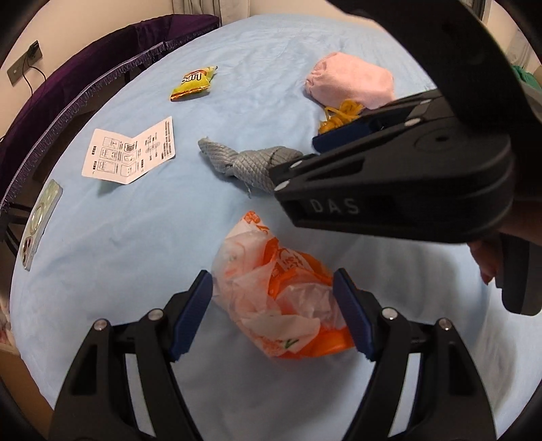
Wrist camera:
(1) How far away from the viewer does pixel column 363, row 323 sit? Report lengths in centimeters. No need to be exact.
Solution: 7
(2) What is the distance between the camera and pixel column 438, row 312? Report lengths in centimeters. No need to be exact.
Solution: 12
(3) Is pixel column 360, row 223 or pixel column 109, row 218 the nearer one?
Solution: pixel column 360, row 223
